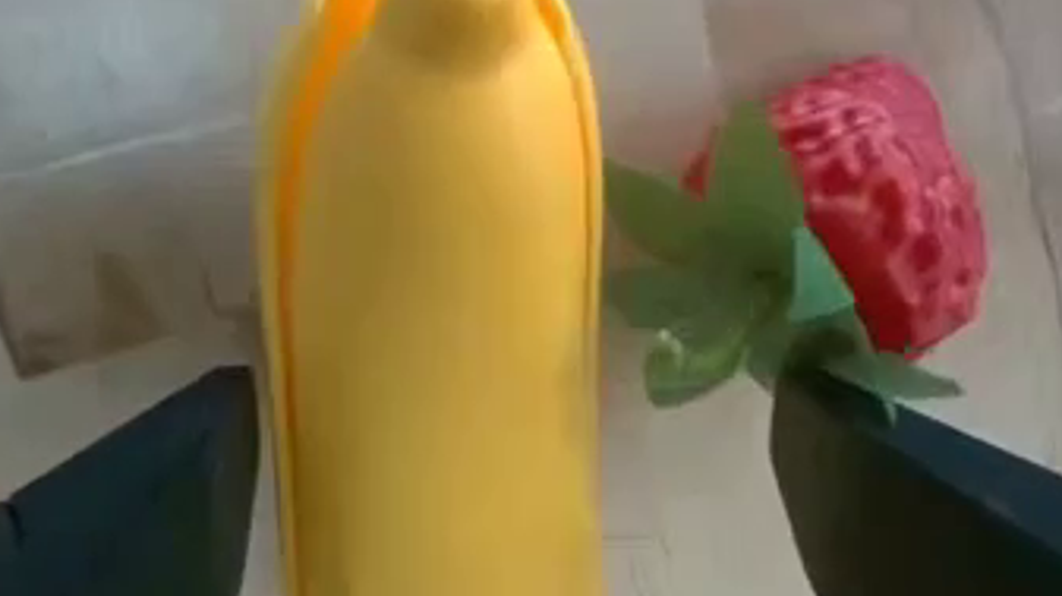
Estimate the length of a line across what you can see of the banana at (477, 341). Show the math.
Physical size ~ 3.1 cm
Opposite edges: (267, 345), (601, 339)
Apparent size = sqrt((601 - 267)**2 + (345 - 339)**2) = 334 px
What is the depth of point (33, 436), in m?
0.117
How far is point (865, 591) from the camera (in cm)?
8.9
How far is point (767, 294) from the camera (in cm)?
10.0
